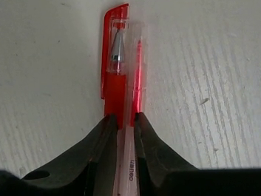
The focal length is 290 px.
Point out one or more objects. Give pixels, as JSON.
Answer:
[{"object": "red-capped clear plastic pen", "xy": [114, 61]}]

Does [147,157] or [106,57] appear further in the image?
[106,57]

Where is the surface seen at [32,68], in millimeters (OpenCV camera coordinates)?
(-52, -16, 156)

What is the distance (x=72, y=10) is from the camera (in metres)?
0.151

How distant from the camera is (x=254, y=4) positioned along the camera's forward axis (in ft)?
0.511

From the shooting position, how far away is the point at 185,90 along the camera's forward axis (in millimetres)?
163

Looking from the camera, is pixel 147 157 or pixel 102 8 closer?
pixel 147 157

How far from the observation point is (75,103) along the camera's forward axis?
0.160 meters

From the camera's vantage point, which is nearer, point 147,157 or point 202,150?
point 147,157

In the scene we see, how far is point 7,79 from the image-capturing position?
15.6cm

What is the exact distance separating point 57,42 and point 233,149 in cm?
11.6

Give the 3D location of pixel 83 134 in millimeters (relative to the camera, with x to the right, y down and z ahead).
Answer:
(-26, 20, 164)

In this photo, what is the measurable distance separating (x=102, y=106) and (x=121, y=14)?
51 mm

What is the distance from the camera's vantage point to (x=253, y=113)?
167 millimetres

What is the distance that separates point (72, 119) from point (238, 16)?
10.7 centimetres

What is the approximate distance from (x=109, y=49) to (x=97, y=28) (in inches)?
0.49

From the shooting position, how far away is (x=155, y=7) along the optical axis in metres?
0.153

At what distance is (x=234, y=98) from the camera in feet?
0.541
